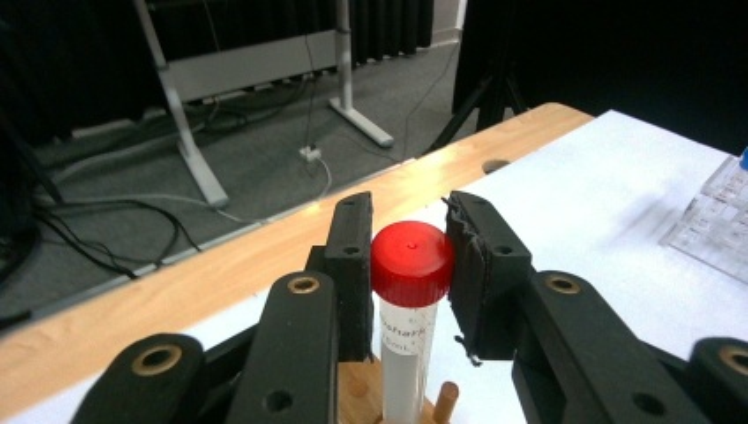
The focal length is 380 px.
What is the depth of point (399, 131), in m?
1.812
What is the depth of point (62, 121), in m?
1.653
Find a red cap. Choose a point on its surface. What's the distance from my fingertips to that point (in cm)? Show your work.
Where the fingertips would meet: pixel (406, 238), depth ≈ 11.4 cm
Red cap: pixel (411, 246), depth ≈ 9.4 cm
Forward = object depth − fingertip depth = 9.4 − 11.4 = -2.0 cm
Right of the fingertips ≈ 0.0 cm
Down from the fingertips ≈ 0.1 cm
Total distance = √(forward² + right² + down²) = √((-2.0)² + 0.0² + 0.1²) = 2.0 cm
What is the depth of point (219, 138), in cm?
175.3
